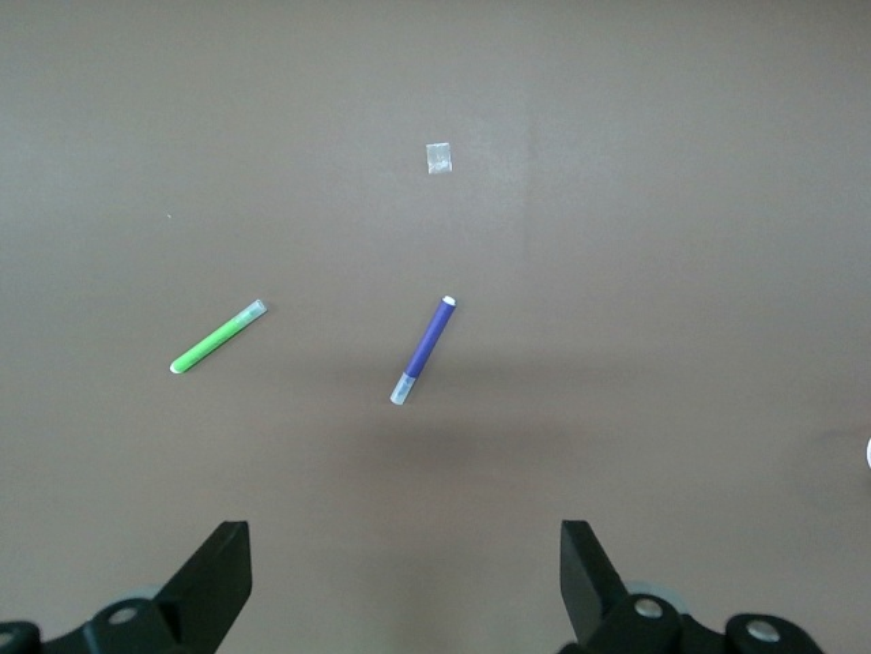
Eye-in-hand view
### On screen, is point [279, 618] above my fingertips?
No.

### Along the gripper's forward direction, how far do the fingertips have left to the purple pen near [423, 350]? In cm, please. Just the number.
41.4

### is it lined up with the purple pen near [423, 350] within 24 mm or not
Yes.

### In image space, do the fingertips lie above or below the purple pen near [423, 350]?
Below.

